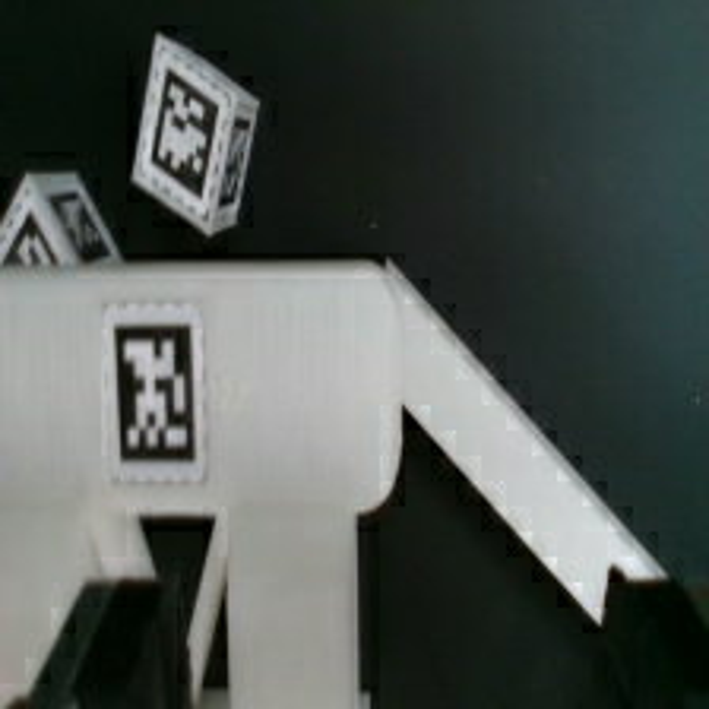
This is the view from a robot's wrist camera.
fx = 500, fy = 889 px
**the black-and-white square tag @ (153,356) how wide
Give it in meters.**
about 0.023 meters

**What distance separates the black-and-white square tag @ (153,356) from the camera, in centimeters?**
about 12.2 centimeters

